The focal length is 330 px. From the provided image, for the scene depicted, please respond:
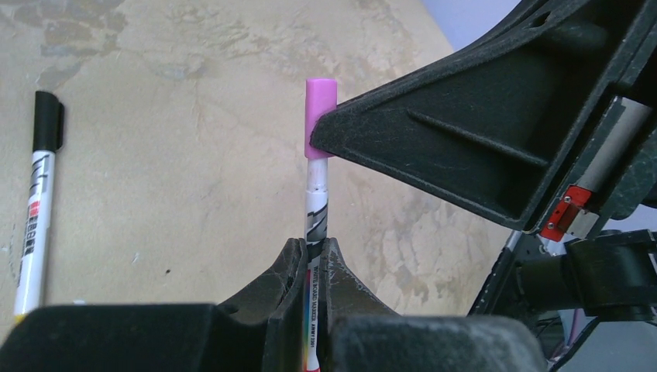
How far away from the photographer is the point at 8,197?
0.189m

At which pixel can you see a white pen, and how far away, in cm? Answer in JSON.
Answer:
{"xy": [316, 208], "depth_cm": 13.9}

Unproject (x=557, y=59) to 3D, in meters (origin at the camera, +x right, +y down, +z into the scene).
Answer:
(0.071, -0.041, 0.105)

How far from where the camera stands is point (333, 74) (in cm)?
38.5

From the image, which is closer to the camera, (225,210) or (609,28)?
(609,28)

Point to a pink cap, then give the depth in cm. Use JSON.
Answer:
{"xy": [320, 95], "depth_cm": 12.9}

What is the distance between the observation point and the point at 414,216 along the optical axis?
377 millimetres

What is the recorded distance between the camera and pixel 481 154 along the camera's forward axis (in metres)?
0.118

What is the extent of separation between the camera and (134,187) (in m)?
0.227

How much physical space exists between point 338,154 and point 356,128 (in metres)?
0.012

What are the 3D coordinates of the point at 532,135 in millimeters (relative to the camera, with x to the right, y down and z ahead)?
(68, -19, 113)

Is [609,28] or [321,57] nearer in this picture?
[609,28]

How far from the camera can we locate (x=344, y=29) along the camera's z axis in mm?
429

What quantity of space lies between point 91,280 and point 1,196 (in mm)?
67

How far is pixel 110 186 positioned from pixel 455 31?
1.979 ft

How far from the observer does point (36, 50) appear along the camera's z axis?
8.78 inches

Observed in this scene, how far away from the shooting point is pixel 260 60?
0.331 meters

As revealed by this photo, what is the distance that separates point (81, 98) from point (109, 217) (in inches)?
3.44

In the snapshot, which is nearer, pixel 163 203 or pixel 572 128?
pixel 572 128
